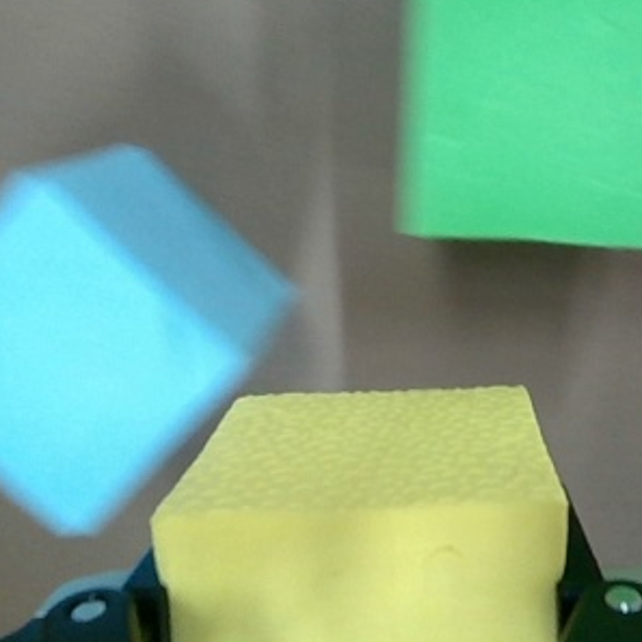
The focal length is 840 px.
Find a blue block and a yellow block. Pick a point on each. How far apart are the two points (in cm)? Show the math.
Blue block: at (94, 310), depth ≈ 17.7 cm
Yellow block: at (364, 545), depth ≈ 12.0 cm
Difference across the image ≈ 6.8 cm
Depth difference = 17.7 - 12.0 = 5.7 cm
Distance = √(difference across the image² + depth difference²) = √(6.8² + 5.7²) = 8.9 cm
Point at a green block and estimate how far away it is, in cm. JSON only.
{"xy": [560, 55], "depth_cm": 16.8}
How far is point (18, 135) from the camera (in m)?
0.232
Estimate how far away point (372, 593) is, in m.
0.120
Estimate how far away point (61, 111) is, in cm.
23.1
